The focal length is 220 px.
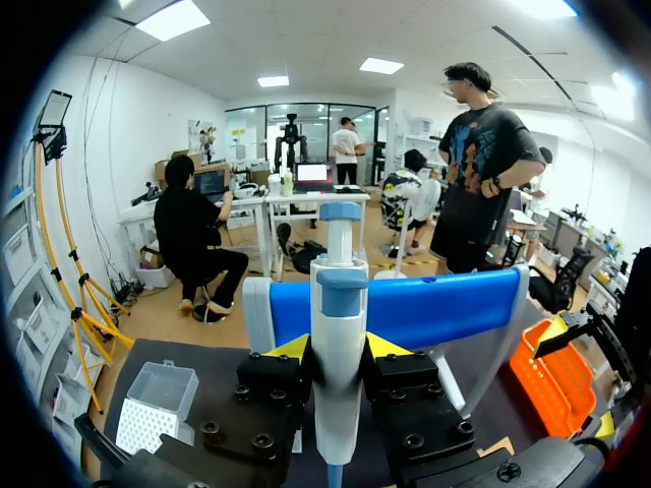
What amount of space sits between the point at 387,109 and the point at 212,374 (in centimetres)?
564.2

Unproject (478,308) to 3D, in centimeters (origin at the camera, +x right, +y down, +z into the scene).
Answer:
(14.3, 5.5, 17.8)

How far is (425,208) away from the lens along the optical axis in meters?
1.414

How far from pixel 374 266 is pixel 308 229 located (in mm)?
1219

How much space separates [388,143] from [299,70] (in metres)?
2.536

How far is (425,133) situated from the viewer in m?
3.750

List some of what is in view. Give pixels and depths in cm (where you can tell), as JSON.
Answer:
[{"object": "clear tip box", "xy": [156, 410]}, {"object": "blue-topped pipette stand", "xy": [437, 306], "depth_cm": 17.2}]

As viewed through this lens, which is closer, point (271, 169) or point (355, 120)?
point (271, 169)

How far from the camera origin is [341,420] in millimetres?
81

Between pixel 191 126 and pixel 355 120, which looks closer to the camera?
pixel 191 126

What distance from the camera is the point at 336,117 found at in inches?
187.02

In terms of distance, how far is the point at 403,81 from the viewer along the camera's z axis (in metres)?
3.050

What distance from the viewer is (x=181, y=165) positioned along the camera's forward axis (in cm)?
100.2

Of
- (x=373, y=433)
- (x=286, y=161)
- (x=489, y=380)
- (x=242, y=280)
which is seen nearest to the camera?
(x=489, y=380)

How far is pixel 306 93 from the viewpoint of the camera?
4.211 metres

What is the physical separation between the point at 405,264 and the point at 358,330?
222.6 centimetres

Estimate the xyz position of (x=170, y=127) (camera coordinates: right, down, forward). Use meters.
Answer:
(-2.545, -1.955, 2.153)

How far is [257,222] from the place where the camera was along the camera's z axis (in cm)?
157.9
